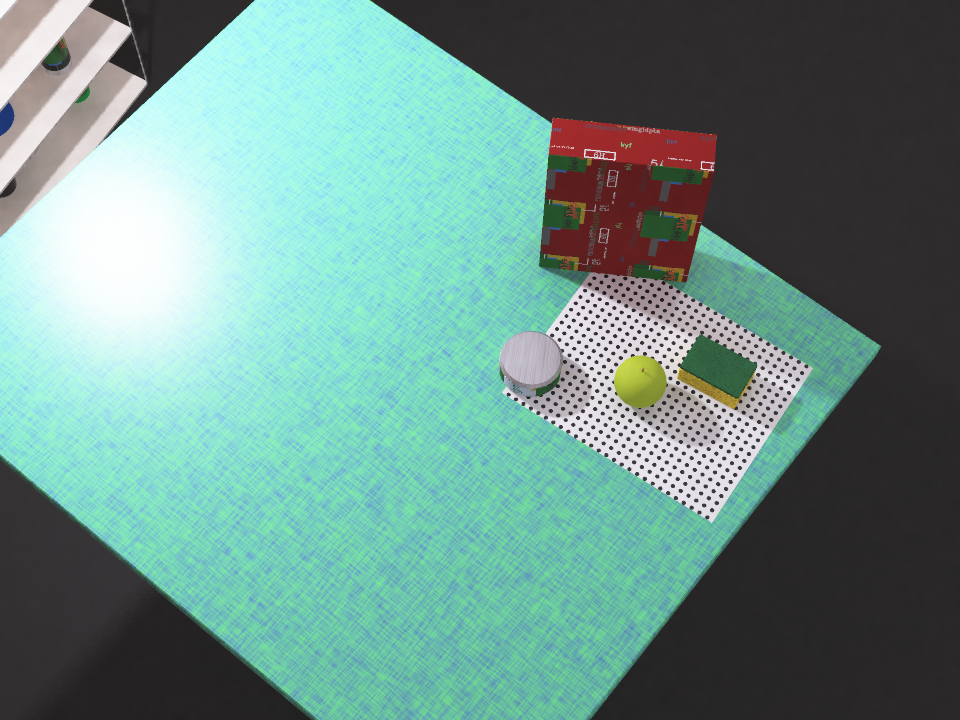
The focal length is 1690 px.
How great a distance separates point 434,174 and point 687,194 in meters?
0.432

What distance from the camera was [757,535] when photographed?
10.003ft

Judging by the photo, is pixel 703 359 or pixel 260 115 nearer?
pixel 703 359

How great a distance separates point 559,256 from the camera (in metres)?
2.305

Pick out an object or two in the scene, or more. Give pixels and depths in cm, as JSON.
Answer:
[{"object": "sponge", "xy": [717, 371], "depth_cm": 222.8}]

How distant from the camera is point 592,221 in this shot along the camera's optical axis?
2210 mm

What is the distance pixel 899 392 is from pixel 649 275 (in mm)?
1031

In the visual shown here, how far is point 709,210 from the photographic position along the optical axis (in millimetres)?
3339

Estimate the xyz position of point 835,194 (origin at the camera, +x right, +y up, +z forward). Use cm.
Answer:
(70.7, 32.9, 335.8)

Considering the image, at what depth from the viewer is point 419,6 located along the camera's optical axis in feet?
11.633

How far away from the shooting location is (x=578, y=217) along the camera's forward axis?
7.234ft

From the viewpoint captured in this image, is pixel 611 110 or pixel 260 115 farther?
pixel 611 110

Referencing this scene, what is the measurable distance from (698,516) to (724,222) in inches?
49.42

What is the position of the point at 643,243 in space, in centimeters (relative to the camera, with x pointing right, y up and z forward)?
(21.8, 15.5, 224.6)

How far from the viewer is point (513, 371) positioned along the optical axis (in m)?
2.230

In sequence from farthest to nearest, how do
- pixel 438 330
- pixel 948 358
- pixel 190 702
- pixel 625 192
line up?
pixel 948 358, pixel 190 702, pixel 438 330, pixel 625 192

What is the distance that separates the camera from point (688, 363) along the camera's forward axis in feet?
7.324

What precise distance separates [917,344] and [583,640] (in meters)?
1.365
